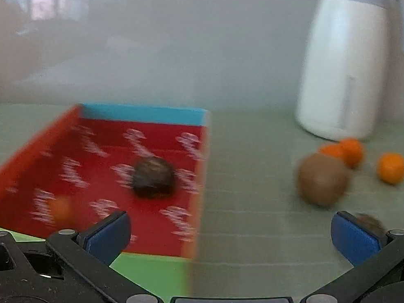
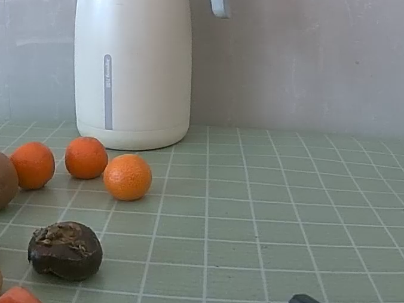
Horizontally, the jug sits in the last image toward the left.
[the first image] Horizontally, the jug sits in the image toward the right.
